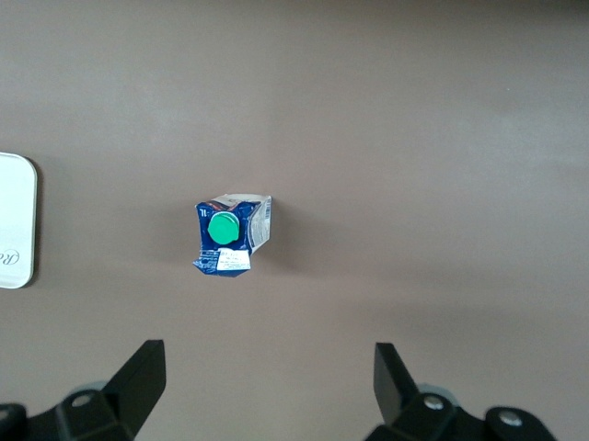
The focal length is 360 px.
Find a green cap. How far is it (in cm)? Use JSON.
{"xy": [224, 225], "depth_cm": 36.4}
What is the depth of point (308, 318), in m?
0.59
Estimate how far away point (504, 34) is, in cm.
52.7
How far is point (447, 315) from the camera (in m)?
0.59
